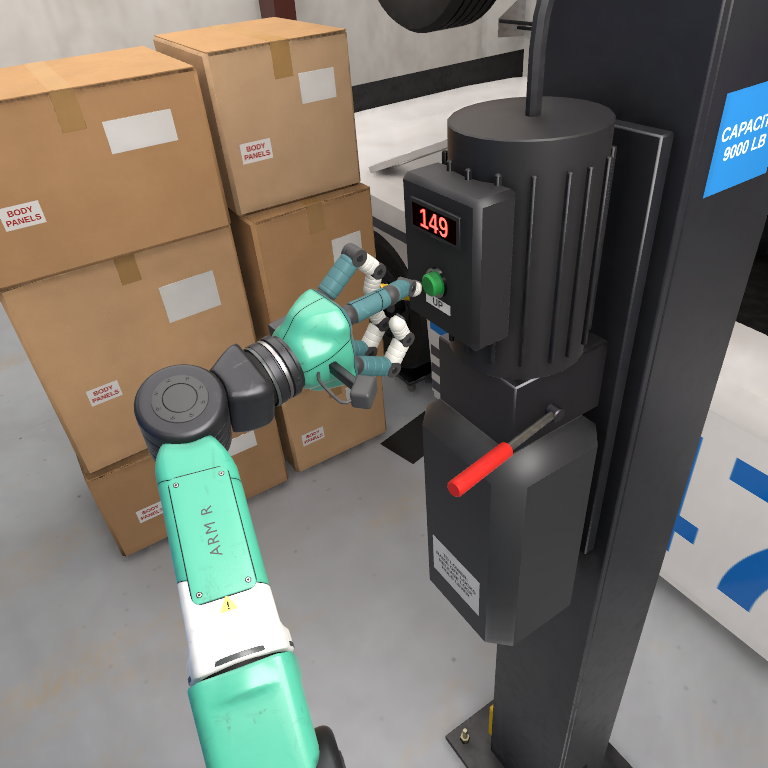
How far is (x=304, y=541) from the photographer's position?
239.9cm

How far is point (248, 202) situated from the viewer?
2.012m

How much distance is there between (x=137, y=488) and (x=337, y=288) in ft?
6.385

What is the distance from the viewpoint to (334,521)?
2468mm

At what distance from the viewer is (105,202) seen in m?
1.744

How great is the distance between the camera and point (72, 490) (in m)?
2.716

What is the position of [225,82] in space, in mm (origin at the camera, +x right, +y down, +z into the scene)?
(-454, -864, 1805)

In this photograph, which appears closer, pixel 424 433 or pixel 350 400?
pixel 350 400

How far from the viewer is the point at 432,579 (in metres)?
1.045

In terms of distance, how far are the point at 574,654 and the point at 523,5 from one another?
20.076ft

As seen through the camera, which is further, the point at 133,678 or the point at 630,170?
the point at 133,678

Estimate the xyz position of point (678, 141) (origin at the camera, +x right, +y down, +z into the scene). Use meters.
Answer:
(0.284, -0.234, 0.607)

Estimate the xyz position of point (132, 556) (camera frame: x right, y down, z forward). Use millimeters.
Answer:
(-959, 658, 2401)

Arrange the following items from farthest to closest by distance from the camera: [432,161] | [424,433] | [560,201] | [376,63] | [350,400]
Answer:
[376,63], [432,161], [424,433], [560,201], [350,400]

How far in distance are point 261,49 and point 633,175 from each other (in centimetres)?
152.0

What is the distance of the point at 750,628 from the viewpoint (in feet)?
5.860

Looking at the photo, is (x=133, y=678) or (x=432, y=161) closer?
(x=133, y=678)

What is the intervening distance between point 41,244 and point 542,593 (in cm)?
156.4

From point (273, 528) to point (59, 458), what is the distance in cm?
116.3

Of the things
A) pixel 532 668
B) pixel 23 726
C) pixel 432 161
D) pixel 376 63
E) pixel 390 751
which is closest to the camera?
pixel 532 668

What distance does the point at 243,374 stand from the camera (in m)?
0.520

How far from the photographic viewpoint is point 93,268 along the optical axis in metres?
1.850

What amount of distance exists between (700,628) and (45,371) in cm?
219.0
